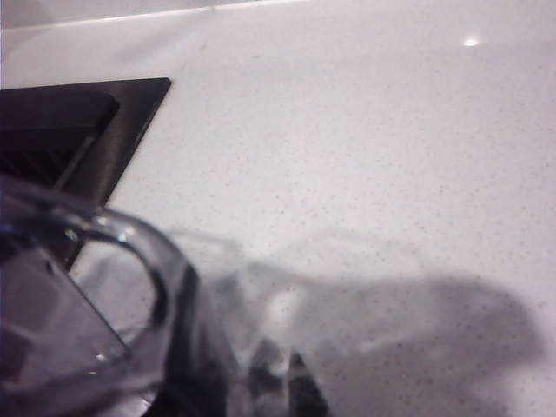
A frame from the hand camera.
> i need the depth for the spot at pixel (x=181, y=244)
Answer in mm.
172 millimetres.
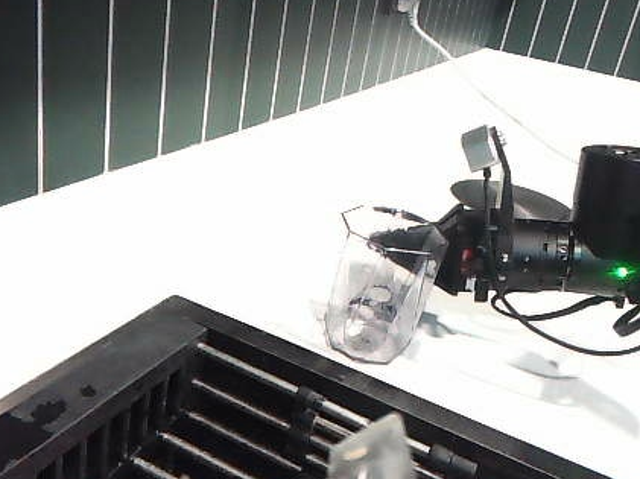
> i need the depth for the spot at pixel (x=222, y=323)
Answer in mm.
527 millimetres.
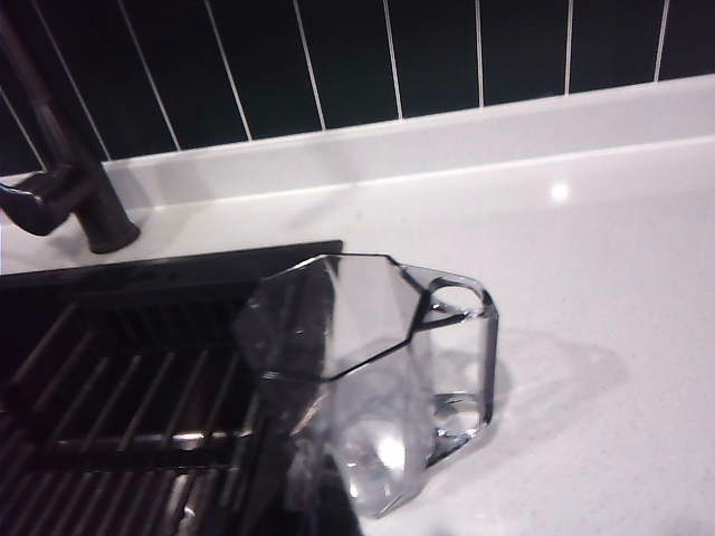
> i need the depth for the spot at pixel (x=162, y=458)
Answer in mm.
367 millimetres.
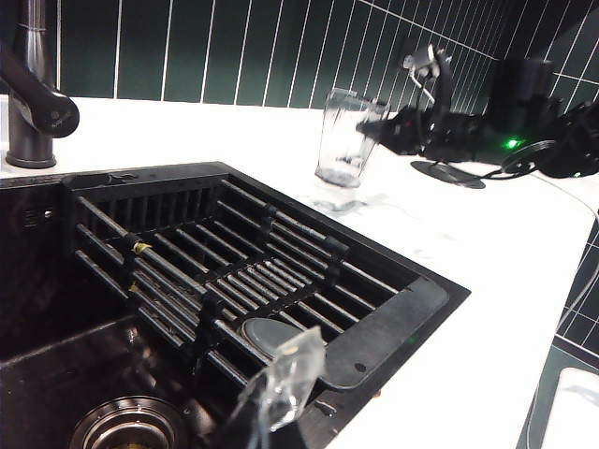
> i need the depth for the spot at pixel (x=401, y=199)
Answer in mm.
692 millimetres.
